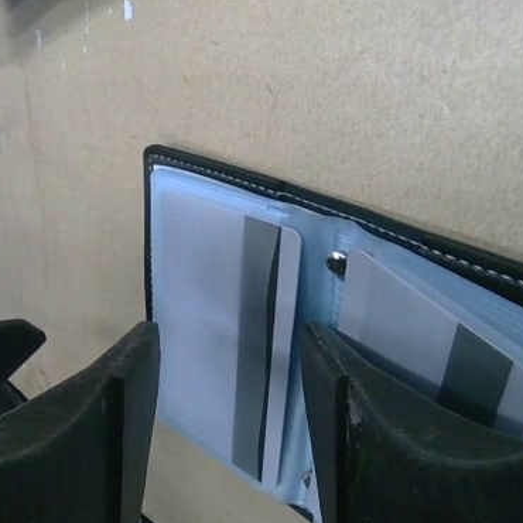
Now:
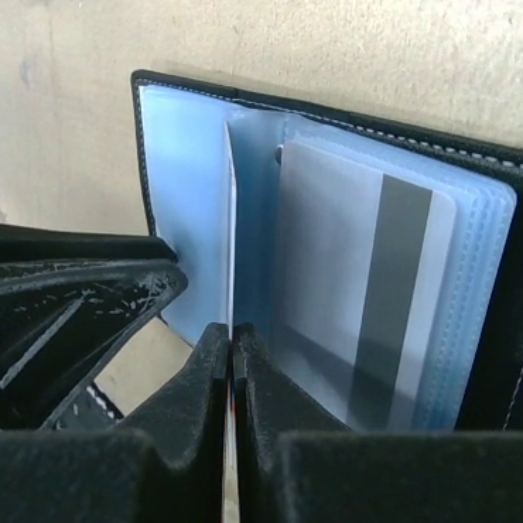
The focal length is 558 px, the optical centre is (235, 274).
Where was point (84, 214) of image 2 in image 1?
[76, 288]
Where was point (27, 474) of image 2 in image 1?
on the gripper
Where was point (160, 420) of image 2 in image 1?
on the gripper
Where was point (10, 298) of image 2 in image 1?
hidden
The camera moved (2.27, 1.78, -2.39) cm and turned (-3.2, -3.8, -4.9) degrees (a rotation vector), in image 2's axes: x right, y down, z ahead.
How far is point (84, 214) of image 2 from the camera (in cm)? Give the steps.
Same point in image 1: (76, 288)
Lens distortion: small
With the camera's turn undone = (76, 288) rotated by (3.2, 3.8, 4.9) degrees = (116, 245)
Parallax in x = 116 - 84 = 32 px
Pixels from centre = 116 - 235 = -119 px
Depth = (focal length * move right - pixels from centre * move ahead) / parallax = (558 * 2.27 - (-119) * (-2.39)) / 32 = (1266.66 - 284.41) / 32 = 982.25 / 32 = 30.7 cm
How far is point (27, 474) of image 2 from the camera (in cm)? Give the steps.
Same point in image 1: it moves with the camera, so can't triangulate
Depth by eye ≈ 3.2 cm
